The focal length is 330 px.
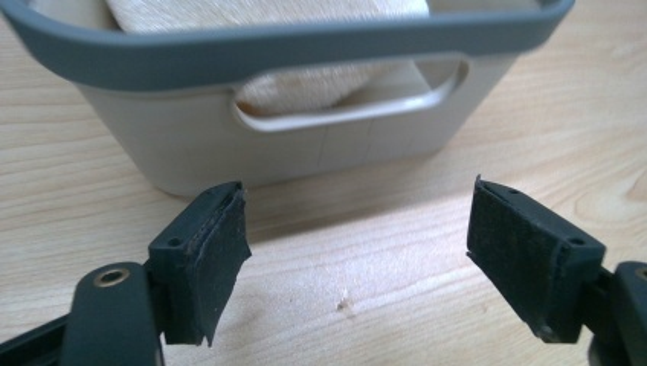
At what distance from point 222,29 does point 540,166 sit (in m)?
0.20

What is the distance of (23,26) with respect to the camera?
79mm

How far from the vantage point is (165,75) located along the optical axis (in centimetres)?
8.6

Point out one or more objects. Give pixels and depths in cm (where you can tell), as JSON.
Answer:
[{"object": "basket", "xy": [229, 153], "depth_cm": 13.0}, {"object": "towel", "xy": [321, 84]}]

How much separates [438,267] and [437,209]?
3.1cm

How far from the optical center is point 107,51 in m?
0.08

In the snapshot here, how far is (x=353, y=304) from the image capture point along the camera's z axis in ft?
0.47

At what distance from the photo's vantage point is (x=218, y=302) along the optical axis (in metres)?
0.08

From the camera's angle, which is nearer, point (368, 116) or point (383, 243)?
point (368, 116)

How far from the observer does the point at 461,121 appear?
164 mm

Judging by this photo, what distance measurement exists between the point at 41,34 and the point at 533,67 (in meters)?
0.29

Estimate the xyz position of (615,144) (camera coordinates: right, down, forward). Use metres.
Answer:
(0.196, -0.026, 0.220)

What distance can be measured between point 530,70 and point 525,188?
4.62 inches

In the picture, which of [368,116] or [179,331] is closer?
[179,331]

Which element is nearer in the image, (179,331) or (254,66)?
(179,331)

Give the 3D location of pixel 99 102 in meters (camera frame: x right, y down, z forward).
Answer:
(-0.067, -0.024, 0.098)

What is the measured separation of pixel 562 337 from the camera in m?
0.07

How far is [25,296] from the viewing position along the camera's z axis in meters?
0.13
